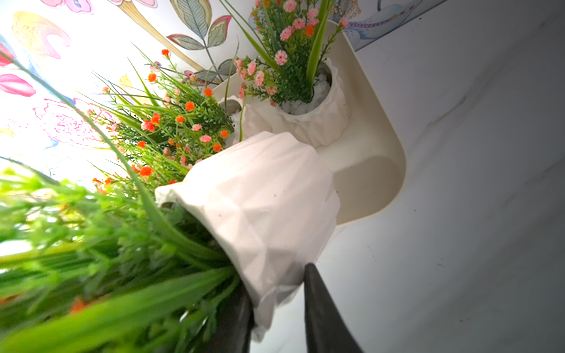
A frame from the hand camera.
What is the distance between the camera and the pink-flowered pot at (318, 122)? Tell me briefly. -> Maybe 24.0 cm.
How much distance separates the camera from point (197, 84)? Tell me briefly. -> Estimated at 33.2 cm.
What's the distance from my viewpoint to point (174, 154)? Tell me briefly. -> Roughly 21.1 cm.
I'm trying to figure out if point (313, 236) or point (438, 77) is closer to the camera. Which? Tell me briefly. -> Closer: point (313, 236)
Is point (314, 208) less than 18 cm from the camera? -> yes
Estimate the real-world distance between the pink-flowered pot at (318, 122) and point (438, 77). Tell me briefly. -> It comes to 16.2 cm.
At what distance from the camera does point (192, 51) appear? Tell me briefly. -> Its depth is about 28.0 cm.
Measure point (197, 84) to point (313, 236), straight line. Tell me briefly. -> I'd say 32.1 cm.
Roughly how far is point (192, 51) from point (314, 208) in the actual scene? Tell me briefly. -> Around 28.4 cm.
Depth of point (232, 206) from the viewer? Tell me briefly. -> Close to 8.1 cm.
